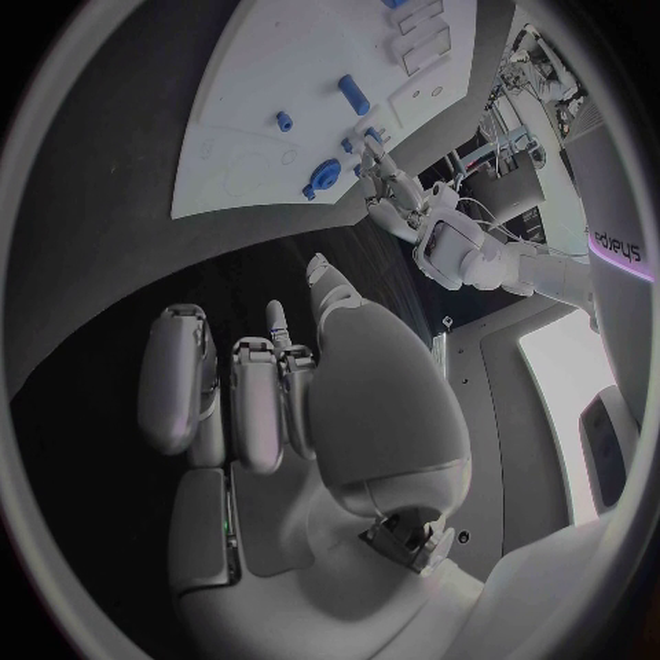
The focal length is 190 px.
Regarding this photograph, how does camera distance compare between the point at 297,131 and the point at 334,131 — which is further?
the point at 334,131

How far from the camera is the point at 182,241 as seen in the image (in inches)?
8.24

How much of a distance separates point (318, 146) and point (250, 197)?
0.115 metres

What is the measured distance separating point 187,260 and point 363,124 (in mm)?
330

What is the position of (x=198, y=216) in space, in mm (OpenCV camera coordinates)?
(-171, -122, 198)

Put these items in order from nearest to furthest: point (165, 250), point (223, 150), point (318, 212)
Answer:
point (223, 150) → point (165, 250) → point (318, 212)

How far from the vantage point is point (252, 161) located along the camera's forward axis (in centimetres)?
17.6

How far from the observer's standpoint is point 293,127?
0.500ft

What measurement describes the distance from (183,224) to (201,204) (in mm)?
39

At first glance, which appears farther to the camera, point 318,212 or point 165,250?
point 318,212

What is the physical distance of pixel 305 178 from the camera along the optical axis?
27.6 cm

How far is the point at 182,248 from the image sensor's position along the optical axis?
0.221 m

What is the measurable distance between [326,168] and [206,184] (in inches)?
7.49

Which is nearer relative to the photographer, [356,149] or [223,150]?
[223,150]

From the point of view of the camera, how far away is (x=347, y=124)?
0.654ft

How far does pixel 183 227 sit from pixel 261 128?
5.90 inches

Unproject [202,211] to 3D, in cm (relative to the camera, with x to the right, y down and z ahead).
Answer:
(-15.8, -12.2, 18.9)

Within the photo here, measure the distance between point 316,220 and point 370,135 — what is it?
0.992 ft

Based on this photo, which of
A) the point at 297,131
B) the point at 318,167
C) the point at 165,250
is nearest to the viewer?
the point at 297,131

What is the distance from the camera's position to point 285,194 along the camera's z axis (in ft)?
0.937

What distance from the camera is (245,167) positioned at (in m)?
0.177

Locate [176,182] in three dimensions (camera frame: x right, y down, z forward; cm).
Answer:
(-15.0, -11.9, 12.8)

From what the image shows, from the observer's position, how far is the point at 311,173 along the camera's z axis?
0.899 ft
